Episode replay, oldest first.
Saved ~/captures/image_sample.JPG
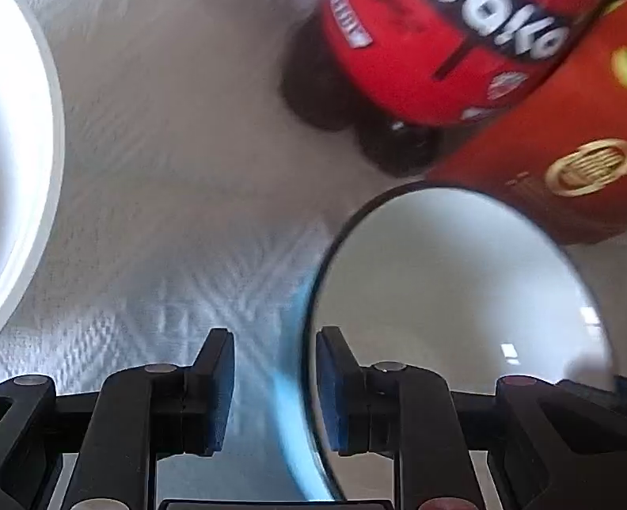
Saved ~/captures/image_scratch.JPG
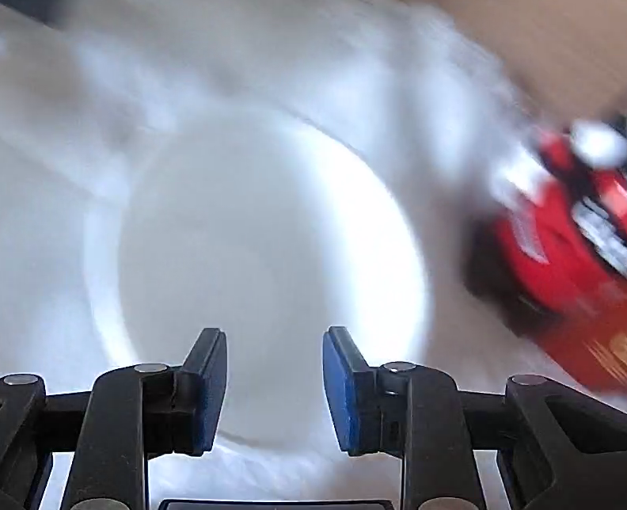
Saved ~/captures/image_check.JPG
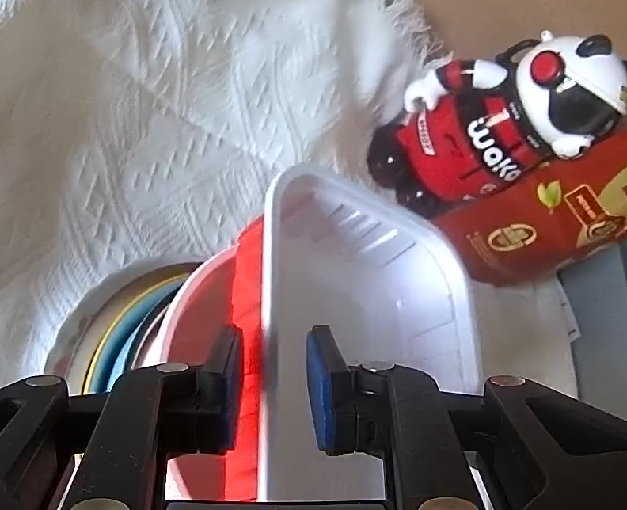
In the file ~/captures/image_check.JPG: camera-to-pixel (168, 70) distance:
14.2 inches
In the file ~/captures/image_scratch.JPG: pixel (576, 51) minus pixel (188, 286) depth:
2.4 inches
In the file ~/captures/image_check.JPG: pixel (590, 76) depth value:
15.2 inches
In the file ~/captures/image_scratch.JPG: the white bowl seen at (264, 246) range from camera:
12.6 inches
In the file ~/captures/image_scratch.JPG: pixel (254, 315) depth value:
12.2 inches
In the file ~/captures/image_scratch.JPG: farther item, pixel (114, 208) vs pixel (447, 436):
pixel (114, 208)
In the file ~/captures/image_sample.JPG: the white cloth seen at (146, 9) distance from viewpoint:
8.6 inches
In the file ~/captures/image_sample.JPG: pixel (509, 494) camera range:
3.2 inches
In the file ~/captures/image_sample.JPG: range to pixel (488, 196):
8.0 inches
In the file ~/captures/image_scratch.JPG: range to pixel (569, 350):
16.4 inches
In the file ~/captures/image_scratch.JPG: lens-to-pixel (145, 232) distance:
11.2 inches
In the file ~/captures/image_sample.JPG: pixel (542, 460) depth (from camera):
2.9 inches
